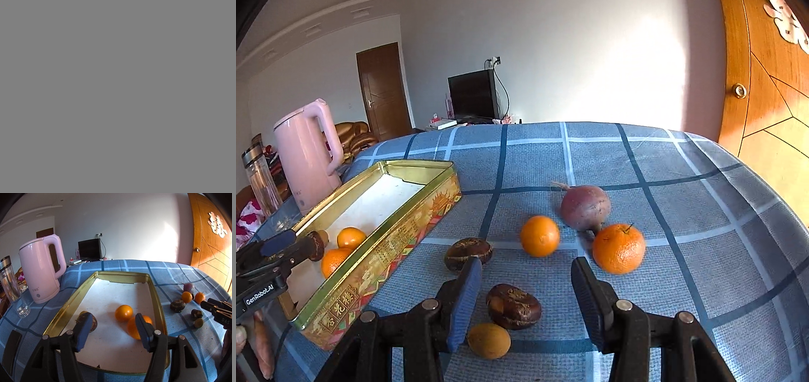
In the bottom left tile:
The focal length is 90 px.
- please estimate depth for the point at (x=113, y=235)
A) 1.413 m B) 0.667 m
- A) 1.413 m
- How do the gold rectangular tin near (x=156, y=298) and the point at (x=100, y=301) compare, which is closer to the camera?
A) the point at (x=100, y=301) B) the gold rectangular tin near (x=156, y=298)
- B) the gold rectangular tin near (x=156, y=298)
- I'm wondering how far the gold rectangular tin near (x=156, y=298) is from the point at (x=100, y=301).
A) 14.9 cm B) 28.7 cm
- A) 14.9 cm
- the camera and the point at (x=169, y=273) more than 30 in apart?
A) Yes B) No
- B) No
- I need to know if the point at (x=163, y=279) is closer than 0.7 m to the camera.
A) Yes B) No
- A) Yes
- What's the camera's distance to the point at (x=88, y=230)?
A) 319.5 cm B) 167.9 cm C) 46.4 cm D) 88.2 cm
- B) 167.9 cm
